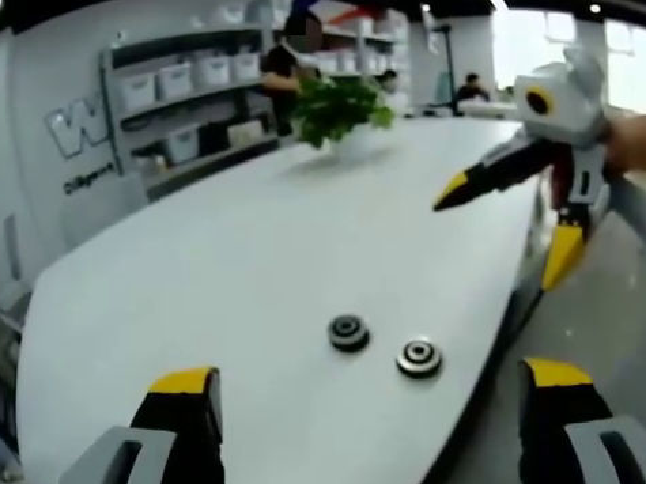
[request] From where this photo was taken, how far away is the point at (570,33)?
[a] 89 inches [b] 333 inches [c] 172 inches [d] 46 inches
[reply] a
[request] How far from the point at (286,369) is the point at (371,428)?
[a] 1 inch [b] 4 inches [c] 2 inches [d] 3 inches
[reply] b
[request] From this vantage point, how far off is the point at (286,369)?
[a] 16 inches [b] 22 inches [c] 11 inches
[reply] c
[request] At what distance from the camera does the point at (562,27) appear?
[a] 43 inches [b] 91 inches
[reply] b
